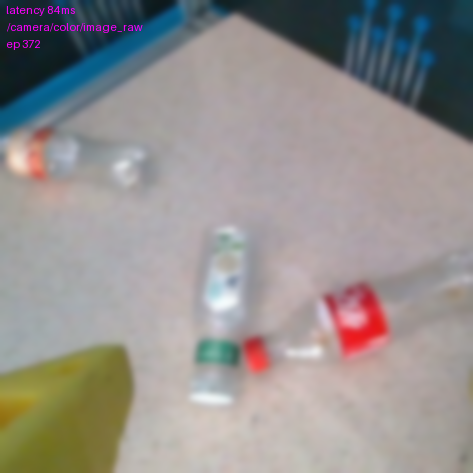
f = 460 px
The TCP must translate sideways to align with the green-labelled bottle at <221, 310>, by 7 cm left.
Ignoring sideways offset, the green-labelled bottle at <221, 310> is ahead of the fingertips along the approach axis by 25 cm.
